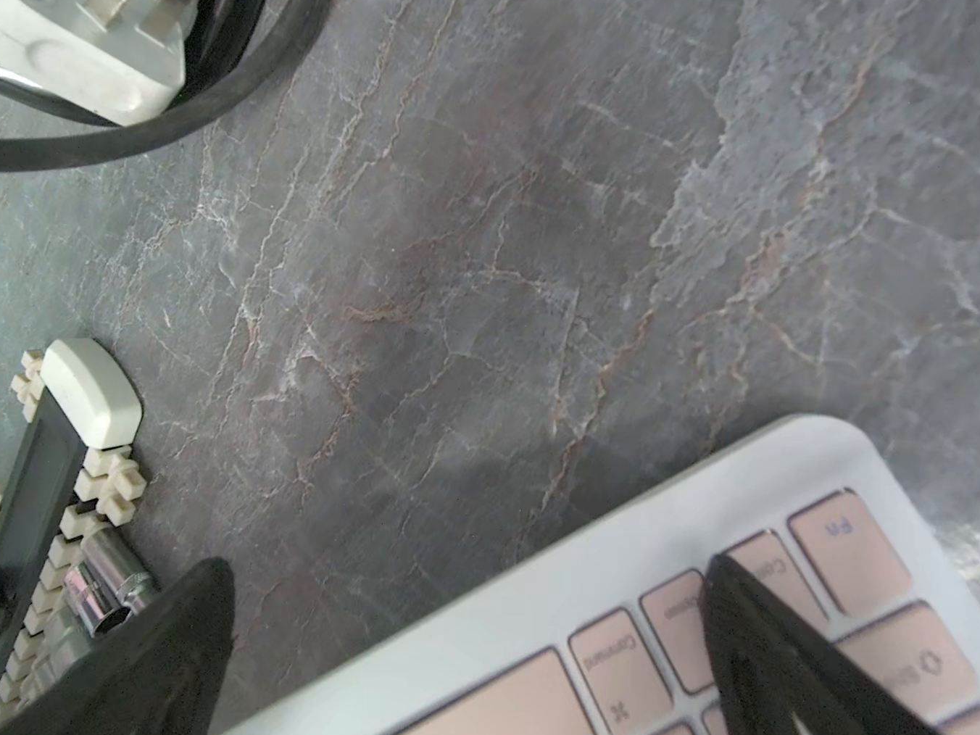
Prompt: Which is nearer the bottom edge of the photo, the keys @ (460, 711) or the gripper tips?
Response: the keys @ (460, 711)

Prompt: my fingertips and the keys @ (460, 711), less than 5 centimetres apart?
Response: yes

